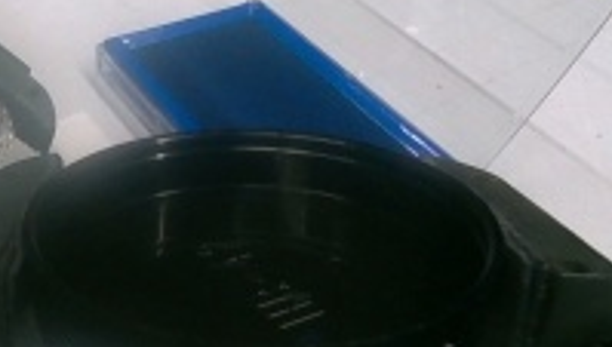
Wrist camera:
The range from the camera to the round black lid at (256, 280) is 11.7 cm.
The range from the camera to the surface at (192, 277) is 11.7 cm.
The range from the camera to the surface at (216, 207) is 14.3 cm.
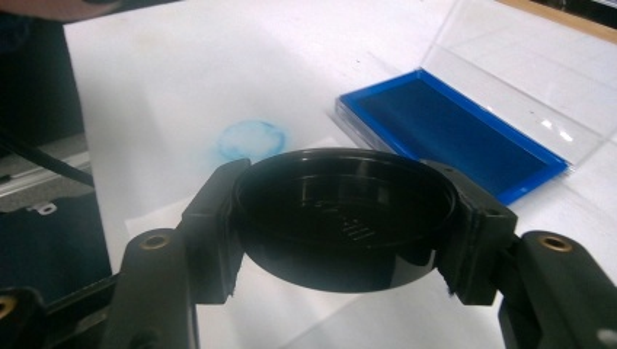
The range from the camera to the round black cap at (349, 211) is 11.4 cm.
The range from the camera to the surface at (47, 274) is 21.7 cm.
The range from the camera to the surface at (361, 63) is 30.8 cm.
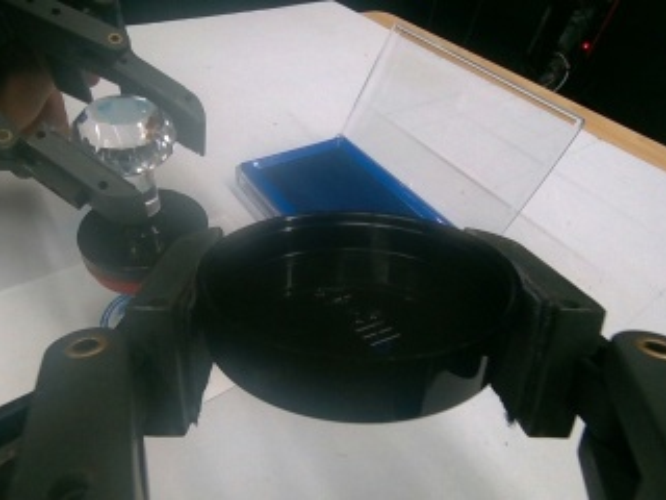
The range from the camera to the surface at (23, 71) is 18.6 cm.
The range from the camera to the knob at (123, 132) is 14.8 cm.
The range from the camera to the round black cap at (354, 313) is 11.6 cm.
